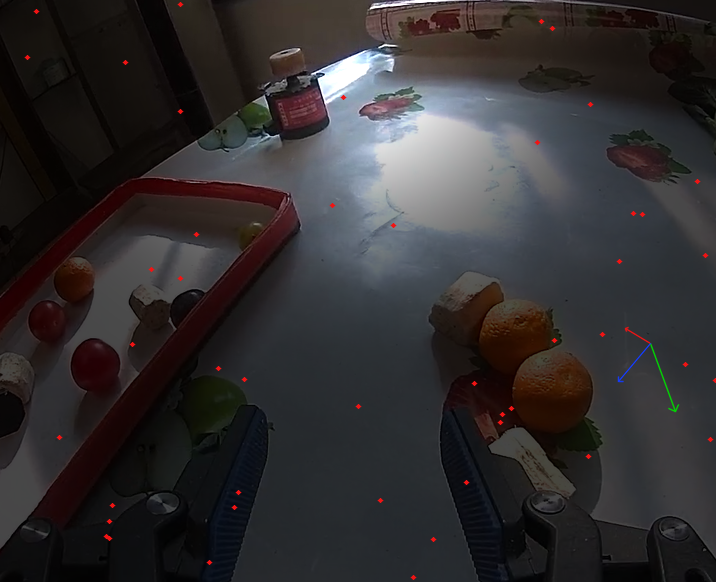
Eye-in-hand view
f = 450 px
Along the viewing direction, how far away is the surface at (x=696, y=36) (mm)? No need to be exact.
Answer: 362 millimeters
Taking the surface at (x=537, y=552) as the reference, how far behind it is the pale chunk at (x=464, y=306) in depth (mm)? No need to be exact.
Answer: 141 millimeters
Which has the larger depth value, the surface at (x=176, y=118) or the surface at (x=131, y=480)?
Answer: the surface at (x=176, y=118)
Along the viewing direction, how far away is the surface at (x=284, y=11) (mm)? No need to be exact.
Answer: 1644 millimeters
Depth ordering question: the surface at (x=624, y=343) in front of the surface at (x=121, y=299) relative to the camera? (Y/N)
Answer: Y
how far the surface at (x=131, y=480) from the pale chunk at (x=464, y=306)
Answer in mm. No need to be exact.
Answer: 194 millimeters
